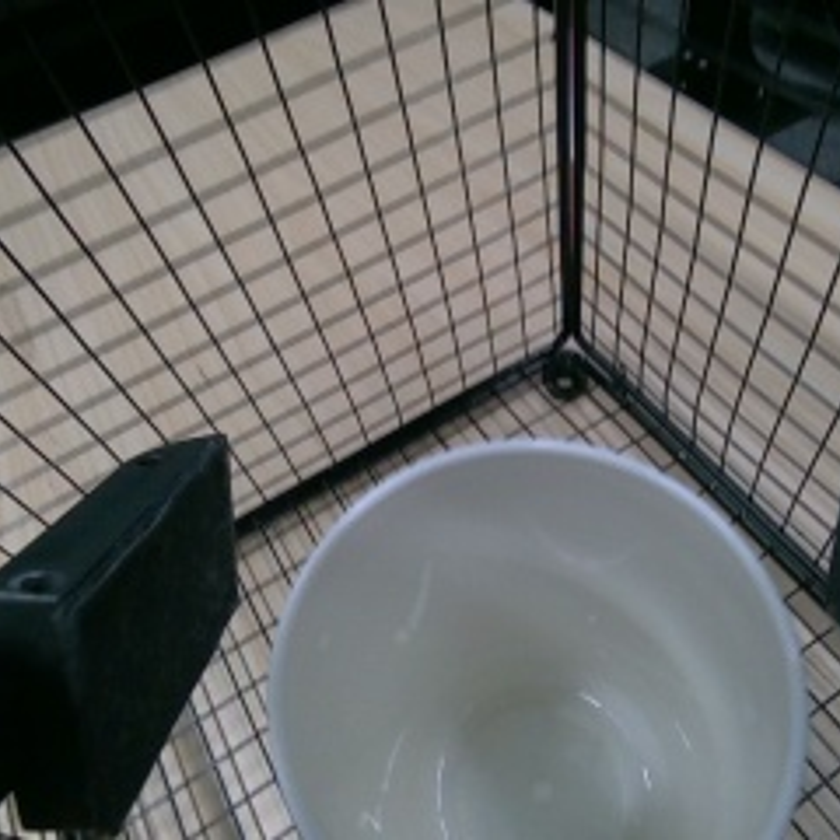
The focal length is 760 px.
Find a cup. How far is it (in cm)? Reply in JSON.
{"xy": [540, 645], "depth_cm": 16.3}
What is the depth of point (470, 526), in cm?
13.2
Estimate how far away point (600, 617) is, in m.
0.149
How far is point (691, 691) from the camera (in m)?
0.137
